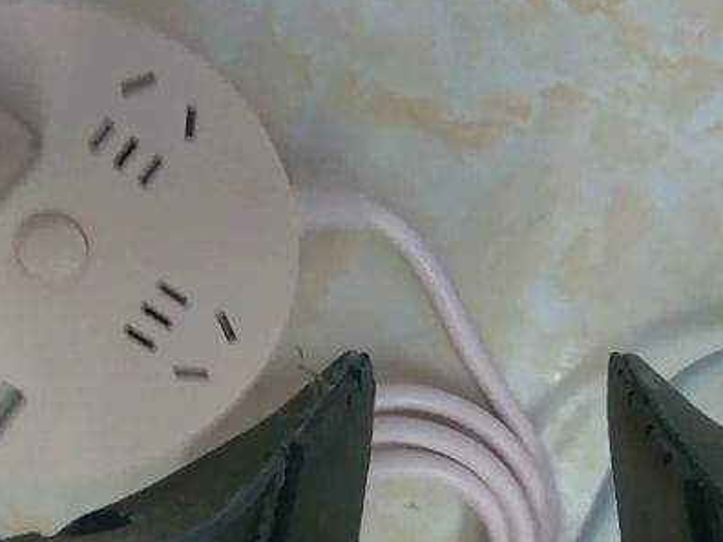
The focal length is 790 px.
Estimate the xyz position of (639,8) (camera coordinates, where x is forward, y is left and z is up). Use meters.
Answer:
(0.228, -0.084, 0.080)

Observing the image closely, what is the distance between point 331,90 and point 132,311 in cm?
7.9

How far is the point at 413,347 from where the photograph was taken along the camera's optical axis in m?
0.232

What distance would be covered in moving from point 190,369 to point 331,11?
0.332 feet

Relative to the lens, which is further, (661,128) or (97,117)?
(661,128)

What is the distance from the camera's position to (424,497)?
0.776 feet

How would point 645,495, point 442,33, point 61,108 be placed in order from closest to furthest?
point 645,495 < point 61,108 < point 442,33

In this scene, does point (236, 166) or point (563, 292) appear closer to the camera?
point (236, 166)

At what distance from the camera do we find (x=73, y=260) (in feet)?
0.618

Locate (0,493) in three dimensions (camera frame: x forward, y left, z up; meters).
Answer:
(0.222, 0.092, -0.058)

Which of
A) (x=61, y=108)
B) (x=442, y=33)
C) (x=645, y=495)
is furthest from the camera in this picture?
(x=442, y=33)

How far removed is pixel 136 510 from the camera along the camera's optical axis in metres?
0.083

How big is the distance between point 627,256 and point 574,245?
18 millimetres

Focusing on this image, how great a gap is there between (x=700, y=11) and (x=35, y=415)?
0.214m

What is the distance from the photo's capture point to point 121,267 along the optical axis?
0.624 ft

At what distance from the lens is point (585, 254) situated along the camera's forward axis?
0.235 meters

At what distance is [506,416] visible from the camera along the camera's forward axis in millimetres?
236

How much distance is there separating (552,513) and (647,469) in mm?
146

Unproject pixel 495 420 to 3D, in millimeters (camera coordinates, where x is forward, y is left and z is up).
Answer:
(237, -41, -46)

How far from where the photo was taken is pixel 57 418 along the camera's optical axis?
0.630 ft

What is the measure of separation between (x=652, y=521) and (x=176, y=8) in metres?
0.173

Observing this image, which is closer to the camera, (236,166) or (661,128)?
(236,166)

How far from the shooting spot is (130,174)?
0.189 m
